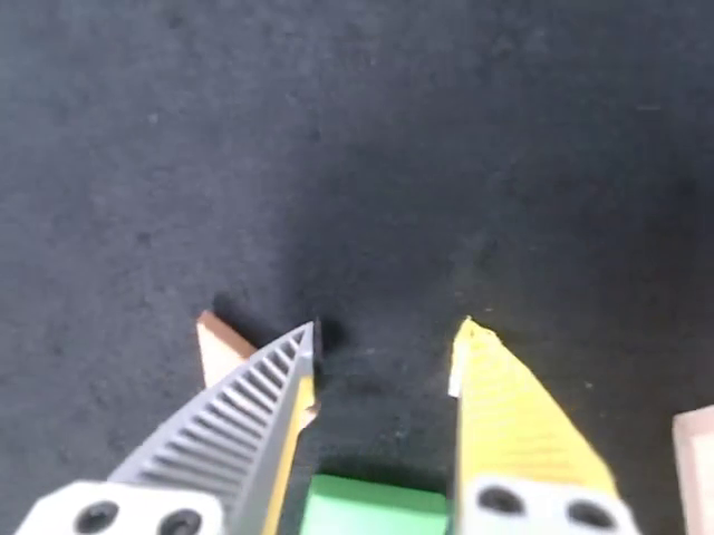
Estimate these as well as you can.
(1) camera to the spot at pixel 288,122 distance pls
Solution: Roughly 9.2 cm.
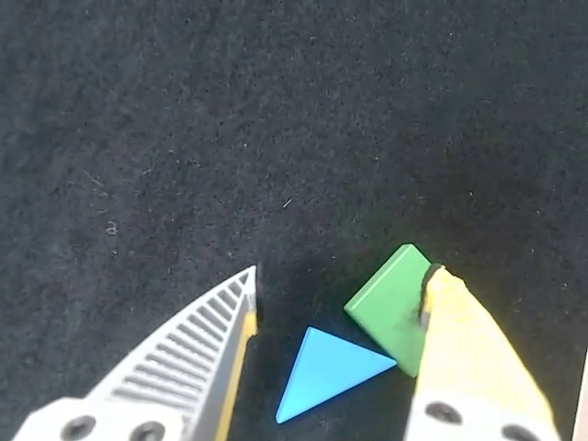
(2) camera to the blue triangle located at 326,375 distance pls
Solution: Roughly 14.9 cm.
